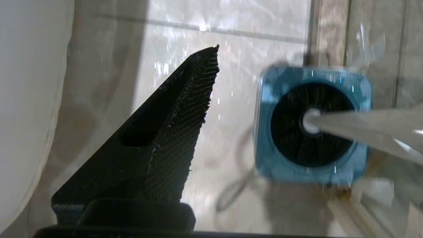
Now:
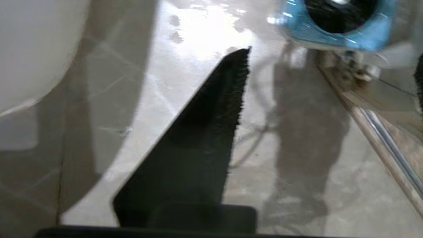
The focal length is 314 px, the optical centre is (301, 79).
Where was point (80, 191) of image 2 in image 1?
out of view
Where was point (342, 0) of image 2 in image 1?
[315, 132]
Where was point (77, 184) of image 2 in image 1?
out of view
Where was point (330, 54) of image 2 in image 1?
hidden
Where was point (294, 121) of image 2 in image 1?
[281, 229]
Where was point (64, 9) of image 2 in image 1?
[27, 141]
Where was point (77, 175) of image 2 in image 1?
out of view
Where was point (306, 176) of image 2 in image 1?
out of view
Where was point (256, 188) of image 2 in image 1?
out of view
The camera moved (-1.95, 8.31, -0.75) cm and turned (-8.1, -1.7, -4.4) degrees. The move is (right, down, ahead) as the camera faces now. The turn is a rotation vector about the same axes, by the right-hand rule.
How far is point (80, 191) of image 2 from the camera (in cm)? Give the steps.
Match in image 1: out of view, so can't triangulate
Depth ≈ 45.6 cm
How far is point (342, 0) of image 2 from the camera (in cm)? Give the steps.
Match in image 1: (315, 132)
Lens distortion: small
Without the rotation = (315, 132) rotated by (8.1, 1.7, 4.4) degrees = (322, 88)
Disparity in y = 88 − 0 = 88 px
Pixels from centre = 88 − 79 = 9 px
Depth = (focal length × move down − pixels from centre × move ahead) ÷ disparity = (314 × 8.31 − 9 × (-0.75)) ÷ 88 = (2609.34 − (-6.75)) ÷ 88 = 2616.09 ÷ 88 = 29.7 cm
